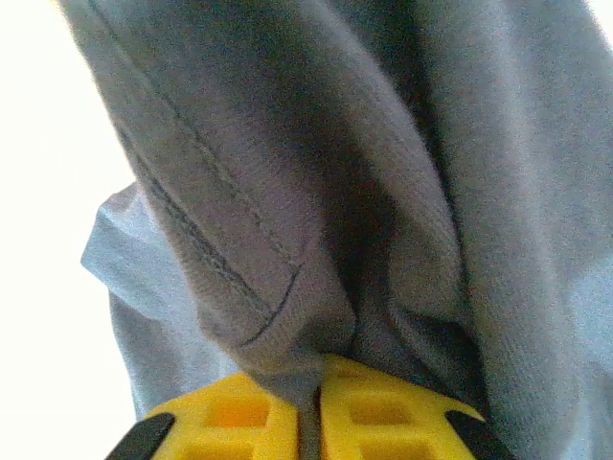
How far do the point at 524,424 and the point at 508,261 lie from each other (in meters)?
0.032

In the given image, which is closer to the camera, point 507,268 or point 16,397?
point 507,268

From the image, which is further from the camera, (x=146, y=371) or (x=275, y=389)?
(x=146, y=371)

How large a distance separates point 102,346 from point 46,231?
99 mm

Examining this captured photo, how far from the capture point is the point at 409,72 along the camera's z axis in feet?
0.209

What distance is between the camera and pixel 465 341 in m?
0.077

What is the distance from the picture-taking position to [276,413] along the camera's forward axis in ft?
0.209

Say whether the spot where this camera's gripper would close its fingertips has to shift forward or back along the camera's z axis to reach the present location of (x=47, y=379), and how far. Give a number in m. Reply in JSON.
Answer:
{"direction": "forward", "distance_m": 0.131}

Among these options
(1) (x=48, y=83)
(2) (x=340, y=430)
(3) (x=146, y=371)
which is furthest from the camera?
(1) (x=48, y=83)

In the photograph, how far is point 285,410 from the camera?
2.55 inches

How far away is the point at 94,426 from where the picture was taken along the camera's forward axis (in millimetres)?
209

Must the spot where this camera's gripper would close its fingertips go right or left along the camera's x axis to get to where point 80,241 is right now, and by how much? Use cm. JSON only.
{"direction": "left", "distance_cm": 15.2}

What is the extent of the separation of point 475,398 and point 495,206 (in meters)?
0.040

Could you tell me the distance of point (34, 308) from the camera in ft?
0.798

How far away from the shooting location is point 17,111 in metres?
0.311

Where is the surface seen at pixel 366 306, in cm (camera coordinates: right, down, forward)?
(1.4, 1.7, 8.4)

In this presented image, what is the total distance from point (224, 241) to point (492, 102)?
49mm

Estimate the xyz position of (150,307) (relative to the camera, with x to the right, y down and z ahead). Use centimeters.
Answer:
(-6.9, 3.5, 17.2)

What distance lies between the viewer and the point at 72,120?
0.295m

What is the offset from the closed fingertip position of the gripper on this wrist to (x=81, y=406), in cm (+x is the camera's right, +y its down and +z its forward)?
(-12.8, 6.6, 12.1)

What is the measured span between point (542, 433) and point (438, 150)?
0.056 meters

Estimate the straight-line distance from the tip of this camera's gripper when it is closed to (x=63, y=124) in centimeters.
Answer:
30.2

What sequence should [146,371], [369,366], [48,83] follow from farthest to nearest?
[48,83]
[146,371]
[369,366]

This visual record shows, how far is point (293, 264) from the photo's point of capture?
0.223 feet

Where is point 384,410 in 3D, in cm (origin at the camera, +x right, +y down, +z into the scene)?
(1.5, 3.4, 7.0)

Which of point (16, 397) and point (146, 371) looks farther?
point (16, 397)

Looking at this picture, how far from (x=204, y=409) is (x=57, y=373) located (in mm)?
212
